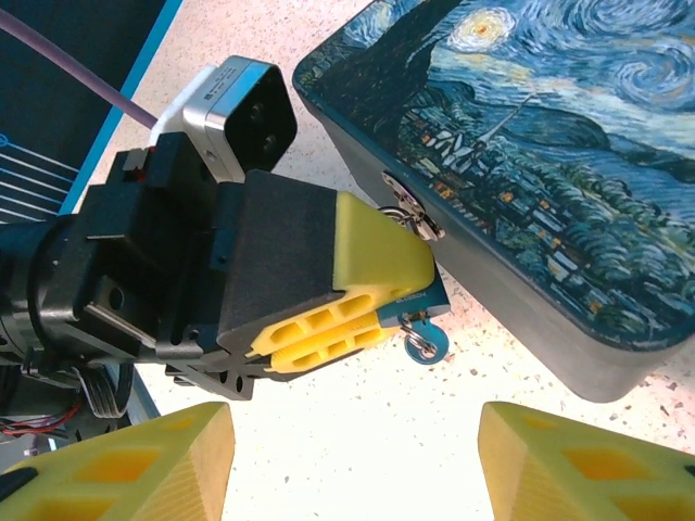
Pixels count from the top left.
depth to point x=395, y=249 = 13.6 cm
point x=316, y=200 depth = 13.5 cm
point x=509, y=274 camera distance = 12.1 cm
